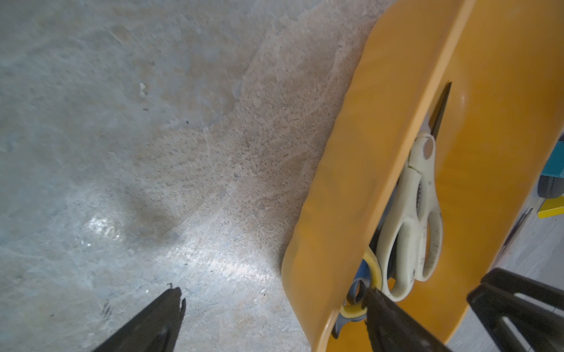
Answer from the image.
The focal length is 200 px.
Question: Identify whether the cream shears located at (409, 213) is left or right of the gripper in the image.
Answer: Right

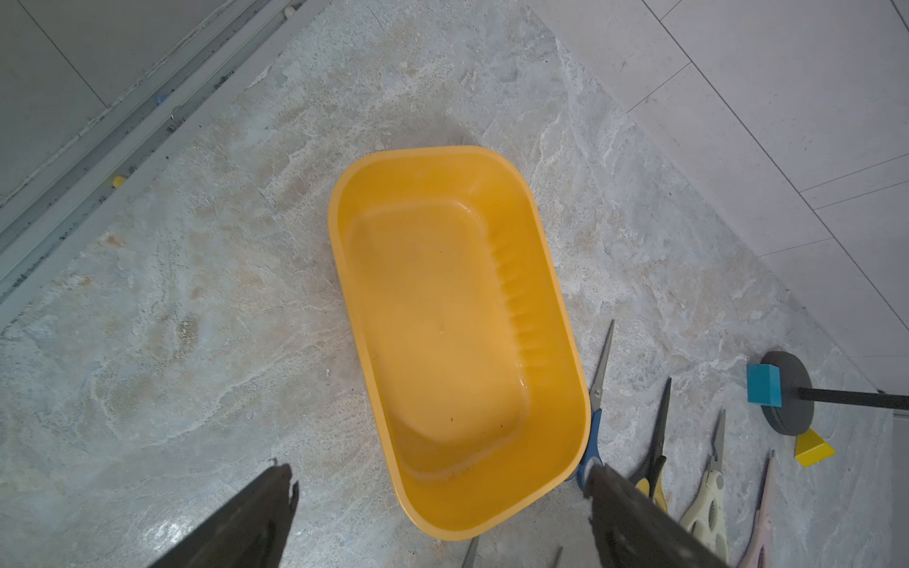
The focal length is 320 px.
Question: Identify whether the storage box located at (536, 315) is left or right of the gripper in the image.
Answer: Right

